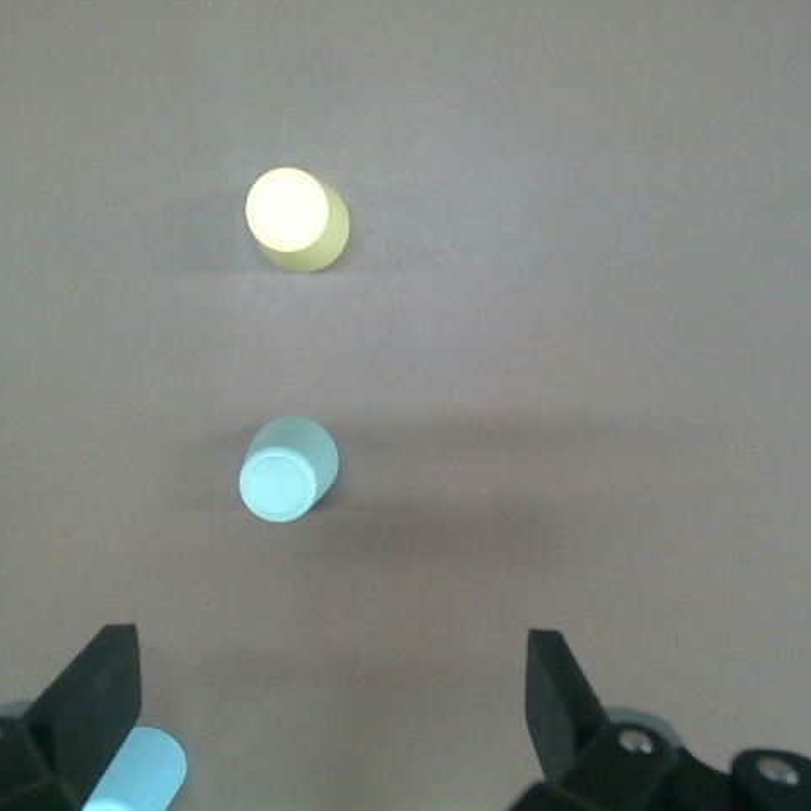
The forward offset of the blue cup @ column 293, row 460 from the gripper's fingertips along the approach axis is 31.0 centimetres.
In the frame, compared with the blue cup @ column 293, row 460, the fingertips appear lower.
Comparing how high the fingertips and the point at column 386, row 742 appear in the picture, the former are higher.
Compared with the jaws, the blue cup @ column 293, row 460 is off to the left.
